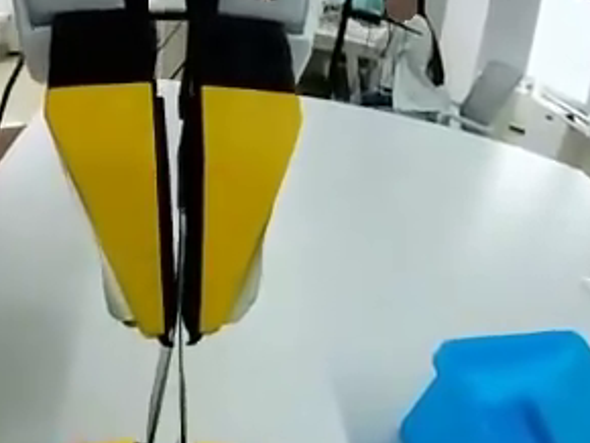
> Check whether the distance from the camera to the surface at 344,315 is below 40cm.
yes
> Which object has the greater depth, the surface at 29,291 or the surface at 326,326? Reply in plain English.
The surface at 326,326.
> Which is farther out, the surface at 462,204 or the surface at 381,45? Reply in plain English.
The farther one is the surface at 381,45.
> Distance between the surface at 326,326 and the surface at 428,41 please
Reply in plain English.
Close to 208.0cm.
> does the surface at 428,41 exceed 82cm in distance from the camera
yes
> Distance, the surface at 29,291 to the surface at 462,204? Reply in plain English.
Roughly 43.1cm in a straight line.
> From where this photo was taken, how far away is the surface at 114,122? Reply in plain English.
Its depth is about 7.2cm.
